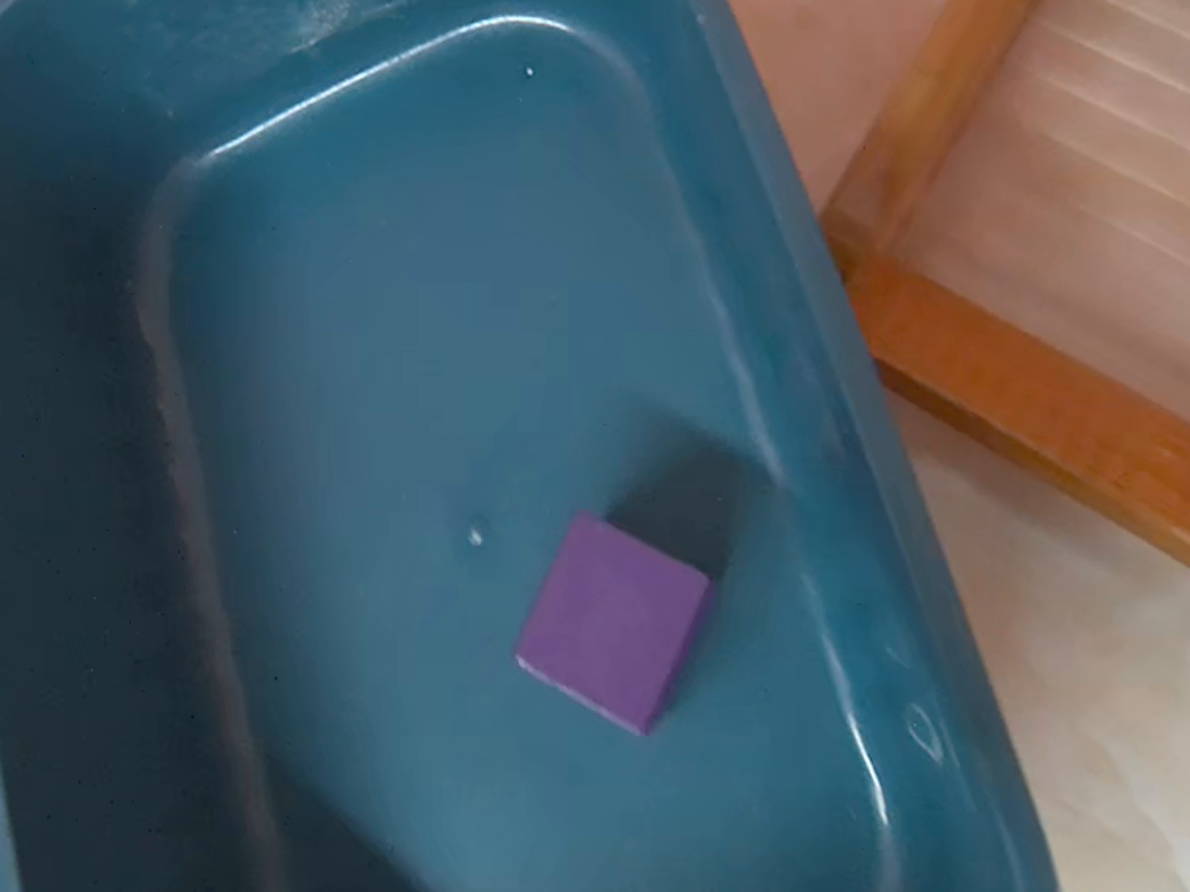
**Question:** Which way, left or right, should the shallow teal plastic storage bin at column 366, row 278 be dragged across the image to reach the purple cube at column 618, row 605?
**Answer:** right

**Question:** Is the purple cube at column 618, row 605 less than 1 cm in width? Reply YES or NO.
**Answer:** NO

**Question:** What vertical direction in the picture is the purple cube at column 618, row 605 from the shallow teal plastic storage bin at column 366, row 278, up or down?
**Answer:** down

